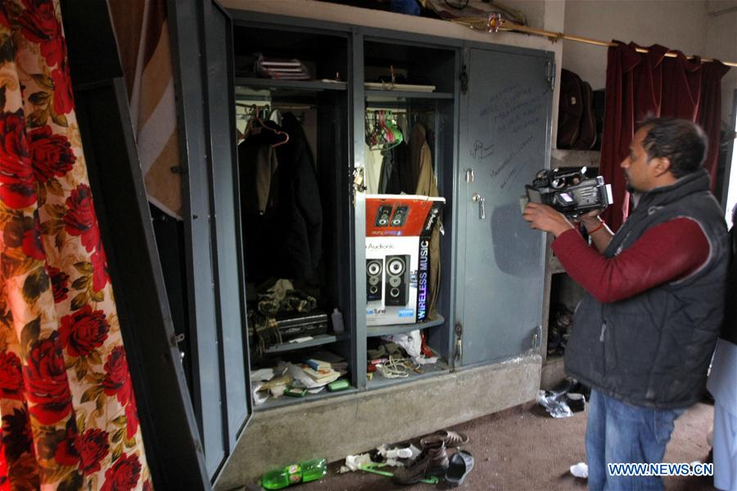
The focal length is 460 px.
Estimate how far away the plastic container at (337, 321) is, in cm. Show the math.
Edges: (335, 308), (339, 334)
Actual size parallel to the image plane: about 12.7 cm
Size in the image = sqrt((339 - 335)^2 + (334 - 308)^2) = 26 px
Distance from the camera = focal length * actual size / size in the image = 460 * 12.7 / 26 = 224.7 cm
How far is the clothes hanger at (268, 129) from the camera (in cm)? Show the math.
Edges: (242, 136), (289, 136)
Actual size parallel to the image plane: about 22.5 cm
Size in the image = 289 - 242 = 47 px
Distance from the camera = focal length * actual size / size in the image = 460 * 22.5 / 47 = 220.2 cm
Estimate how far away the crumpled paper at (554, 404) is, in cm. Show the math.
Edges: (539, 391), (573, 415)
Actual size parallel to the image plane: about 23.2 cm
Size in the image = sqrt((573 - 539)^2 + (415 - 391)^2) = 42 px
Distance from the camera = focal length * actual size / size in the image = 460 * 23.2 / 42 = 254.1 cm
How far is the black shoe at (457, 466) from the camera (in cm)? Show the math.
Edges: (458, 449), (458, 485)
Actual size parallel to the image plane: about 16.0 cm
Size in the image = 485 - 449 = 36 px
Distance from the camera = focal length * actual size / size in the image = 460 * 16.0 / 36 = 204.4 cm
